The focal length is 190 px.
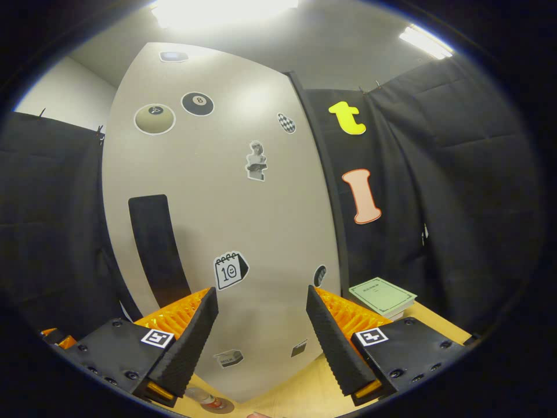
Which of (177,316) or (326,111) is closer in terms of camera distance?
(177,316)

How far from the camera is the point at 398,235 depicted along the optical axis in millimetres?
807

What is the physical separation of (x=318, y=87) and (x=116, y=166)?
1.22m

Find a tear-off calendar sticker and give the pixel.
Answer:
(230, 270)

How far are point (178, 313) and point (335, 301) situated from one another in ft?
0.35

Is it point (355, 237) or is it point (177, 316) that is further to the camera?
point (355, 237)

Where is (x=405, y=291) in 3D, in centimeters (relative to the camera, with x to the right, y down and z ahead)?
(47.1, 33.0, 49.3)

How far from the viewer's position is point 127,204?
121mm

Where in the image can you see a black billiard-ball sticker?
(197, 103)

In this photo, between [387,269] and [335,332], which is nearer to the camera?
[335,332]

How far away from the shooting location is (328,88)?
0.92 m

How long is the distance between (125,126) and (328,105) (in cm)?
105.3

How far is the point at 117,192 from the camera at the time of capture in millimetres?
114

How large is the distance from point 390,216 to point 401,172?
27.5 centimetres

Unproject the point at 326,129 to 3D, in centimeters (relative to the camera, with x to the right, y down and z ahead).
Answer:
(25.6, -46.3, 86.1)

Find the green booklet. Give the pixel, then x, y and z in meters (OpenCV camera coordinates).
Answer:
(382, 295), at (0.387, 0.348, 0.532)

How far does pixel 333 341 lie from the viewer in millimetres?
73

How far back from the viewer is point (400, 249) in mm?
799

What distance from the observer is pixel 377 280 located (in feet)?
2.12

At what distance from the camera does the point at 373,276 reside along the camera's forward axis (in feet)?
2.64
